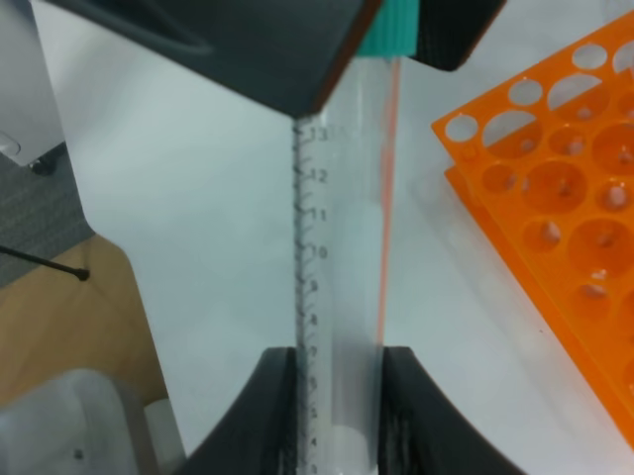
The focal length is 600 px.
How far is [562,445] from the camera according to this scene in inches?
3.86

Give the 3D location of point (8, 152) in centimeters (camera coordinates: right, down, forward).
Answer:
(-80.5, -22.2, 158.1)

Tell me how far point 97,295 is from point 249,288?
1.176 m

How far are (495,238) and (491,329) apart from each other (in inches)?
2.00

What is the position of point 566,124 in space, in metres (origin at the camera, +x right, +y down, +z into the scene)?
(0.125, -0.058, 0.309)

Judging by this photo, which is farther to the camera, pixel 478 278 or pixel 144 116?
pixel 144 116

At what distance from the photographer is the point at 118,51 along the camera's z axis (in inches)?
20.63

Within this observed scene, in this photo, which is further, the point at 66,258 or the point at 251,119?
the point at 66,258

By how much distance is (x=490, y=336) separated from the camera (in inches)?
12.84

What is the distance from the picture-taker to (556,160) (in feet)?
0.993

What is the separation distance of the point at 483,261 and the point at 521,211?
0.054 m

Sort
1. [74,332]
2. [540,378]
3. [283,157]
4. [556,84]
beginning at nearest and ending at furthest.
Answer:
[540,378] < [556,84] < [283,157] < [74,332]

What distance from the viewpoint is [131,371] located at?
4.05 inches

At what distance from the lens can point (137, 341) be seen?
1361mm

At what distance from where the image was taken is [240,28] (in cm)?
7.3

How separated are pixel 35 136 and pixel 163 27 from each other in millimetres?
1675

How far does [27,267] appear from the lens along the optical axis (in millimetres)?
1569
